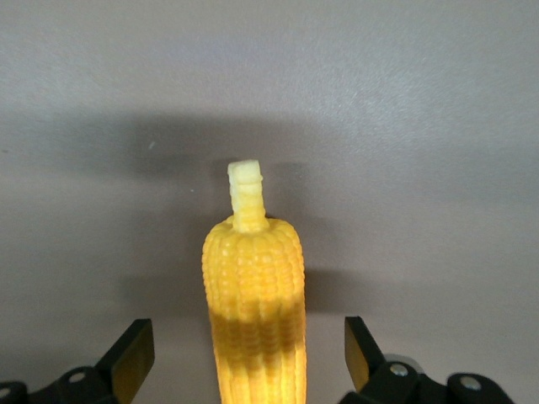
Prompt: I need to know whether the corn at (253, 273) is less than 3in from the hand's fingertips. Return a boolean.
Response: True

